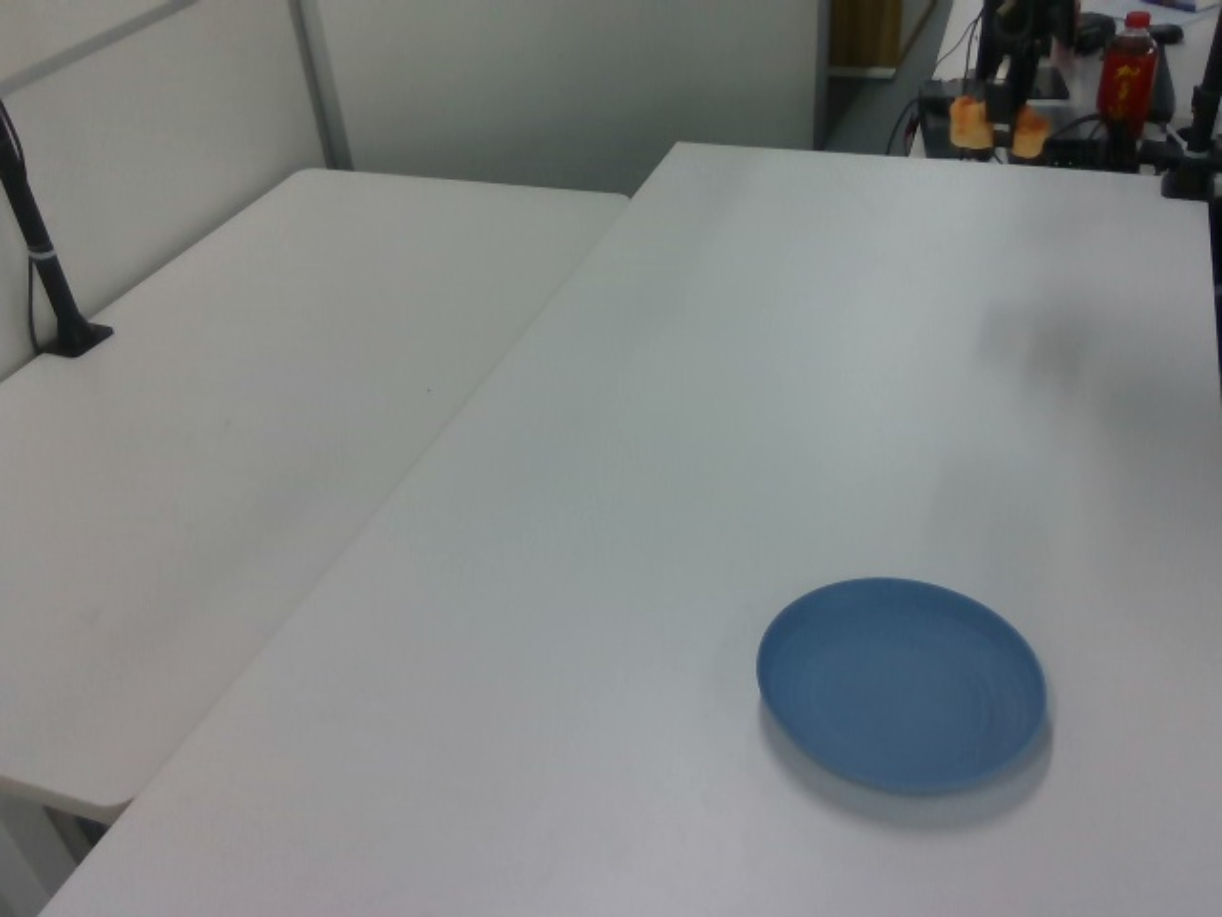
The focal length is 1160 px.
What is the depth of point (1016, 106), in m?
1.235
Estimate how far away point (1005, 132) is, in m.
1.259
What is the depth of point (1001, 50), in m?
1.191
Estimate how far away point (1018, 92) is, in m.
1.226
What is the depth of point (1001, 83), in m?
1.187
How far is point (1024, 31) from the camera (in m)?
1.172
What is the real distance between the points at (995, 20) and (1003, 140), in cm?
13.6
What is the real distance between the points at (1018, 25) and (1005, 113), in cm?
9.2
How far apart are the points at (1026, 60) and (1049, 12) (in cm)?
5.3
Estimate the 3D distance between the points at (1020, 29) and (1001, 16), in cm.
2.3
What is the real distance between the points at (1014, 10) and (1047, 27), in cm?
4.0
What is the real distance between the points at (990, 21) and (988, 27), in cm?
0.7
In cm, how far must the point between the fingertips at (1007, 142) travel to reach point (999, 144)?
1.9
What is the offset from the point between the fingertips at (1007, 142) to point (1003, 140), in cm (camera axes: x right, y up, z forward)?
-1.0, -0.3, -1.9
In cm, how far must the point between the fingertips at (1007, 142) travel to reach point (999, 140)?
2.3
